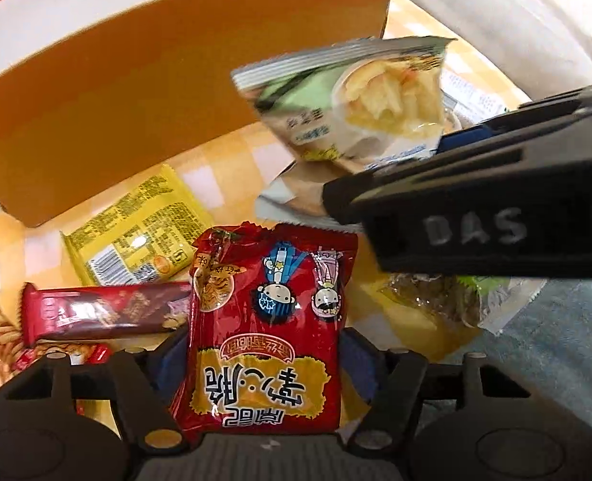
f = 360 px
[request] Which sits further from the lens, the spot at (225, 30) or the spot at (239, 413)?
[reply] the spot at (225, 30)
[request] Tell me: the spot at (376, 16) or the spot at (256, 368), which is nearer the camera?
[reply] the spot at (256, 368)
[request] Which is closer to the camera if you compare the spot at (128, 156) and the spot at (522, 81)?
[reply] the spot at (128, 156)
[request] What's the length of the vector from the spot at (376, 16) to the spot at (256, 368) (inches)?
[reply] 9 inches
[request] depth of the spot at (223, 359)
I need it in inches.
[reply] 5 inches
